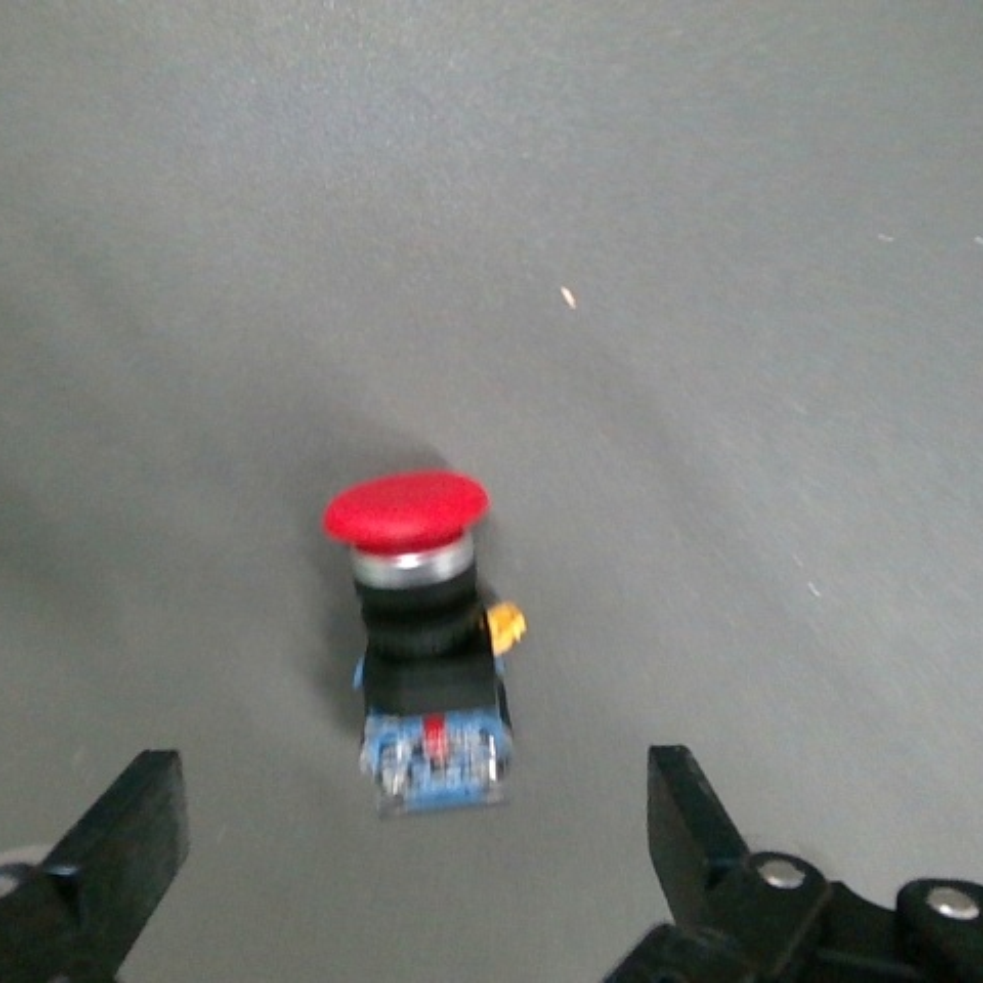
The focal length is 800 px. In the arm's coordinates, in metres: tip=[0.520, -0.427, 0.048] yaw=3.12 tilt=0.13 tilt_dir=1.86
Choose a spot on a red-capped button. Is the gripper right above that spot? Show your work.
Red-capped button: pixel (420, 637)
Going straight down, the gripper lands at: (421, 735)
Gap right in the image: about 0.000 m
Gap up in the image: about 0.025 m
Image right, in the arm's axes = (cos(yaw), sin(yaw)) = (cos(3.12), sin(3.12)) = (-1.000, 0.022)
Image up, in the arm's axes = (-sin(yaw), cos(yaw)) = (-0.022, -1.000)
Move = gap right * image right + gap up * image up = 0.000 * (-1.000, 0.022) + 0.025 * (-0.022, -1.000) = (-0.001, -0.025) m
New position = tip + move = (0.520, -0.427) + (-0.001, -0.025) = (0.519, -0.452) m
Distance to move = sqrt((-0.001)^2 + (-0.025)^2) = 0.025 m
Lined up (within 0.02 m)? 0.025 >= 0.02, so no
